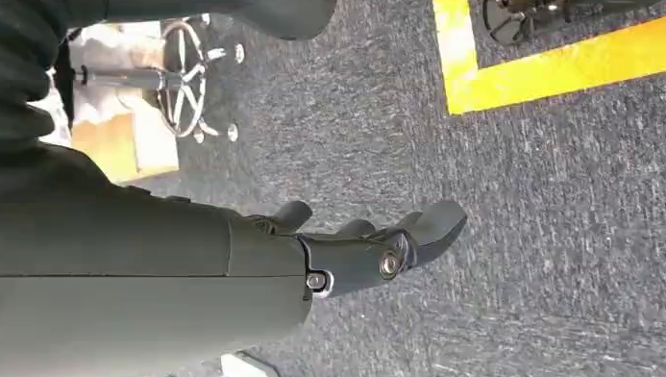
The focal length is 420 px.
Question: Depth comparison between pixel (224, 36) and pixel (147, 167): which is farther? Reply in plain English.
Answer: Pixel (147, 167) is the more distant one.

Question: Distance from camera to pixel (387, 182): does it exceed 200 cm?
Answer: no

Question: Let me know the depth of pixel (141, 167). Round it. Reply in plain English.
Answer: 168 cm or so.

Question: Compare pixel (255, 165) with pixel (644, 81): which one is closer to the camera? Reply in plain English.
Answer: Pixel (644, 81).

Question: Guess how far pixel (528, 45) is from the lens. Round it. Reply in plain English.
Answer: Its depth is about 55 cm.

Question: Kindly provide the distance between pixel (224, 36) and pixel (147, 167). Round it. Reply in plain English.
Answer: My estimate is 76 cm.

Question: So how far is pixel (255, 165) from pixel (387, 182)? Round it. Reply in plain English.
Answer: ~45 cm

